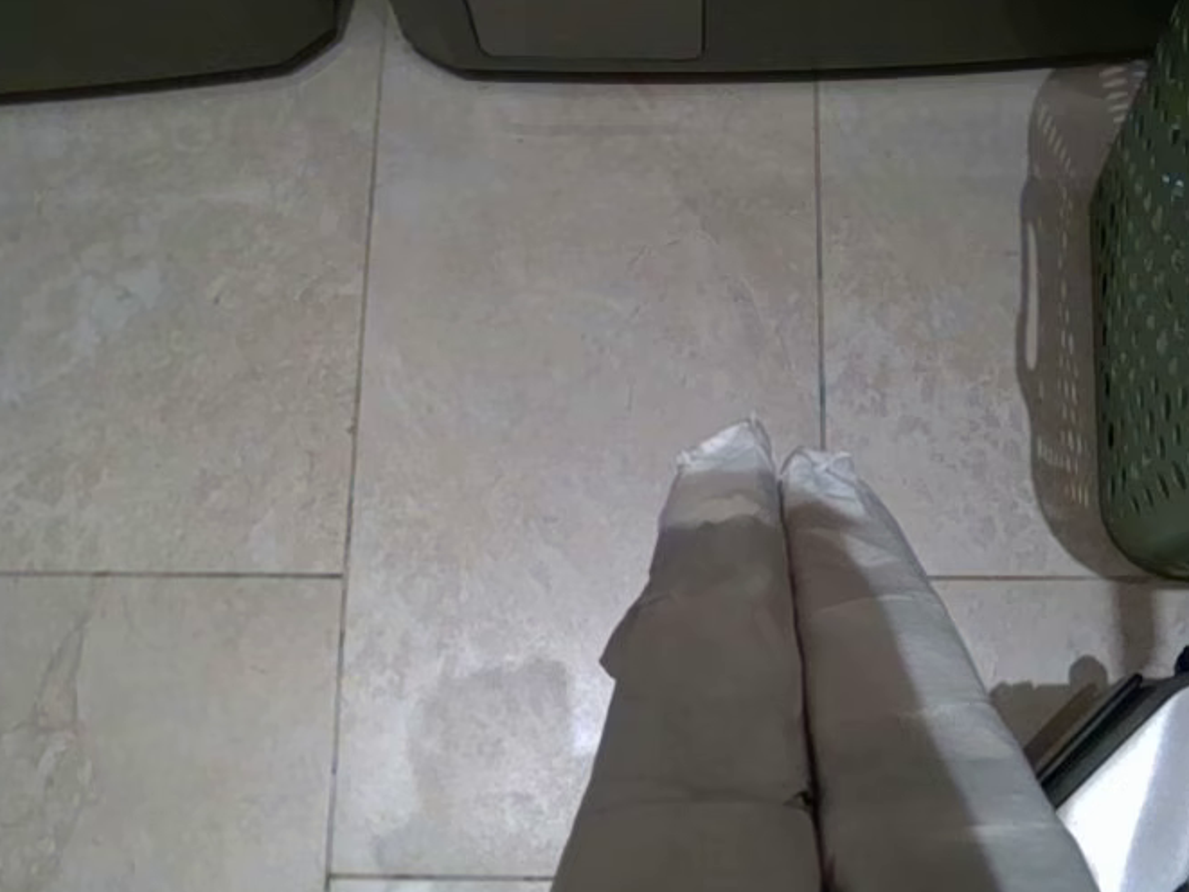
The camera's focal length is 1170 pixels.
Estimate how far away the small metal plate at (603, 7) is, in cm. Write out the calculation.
Actual size ≈ 16.6 cm
Edge pixels: (467, 5), (701, 10)
Apparent size = √((701 - 467)² + (10 - 5)²) = 234 px
Depth = focal length · actual size / apparent size = 1170 · 16.6 / 234 = 83.0 cm
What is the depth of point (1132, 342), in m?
0.73
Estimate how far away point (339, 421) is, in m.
0.88
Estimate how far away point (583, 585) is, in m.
0.85
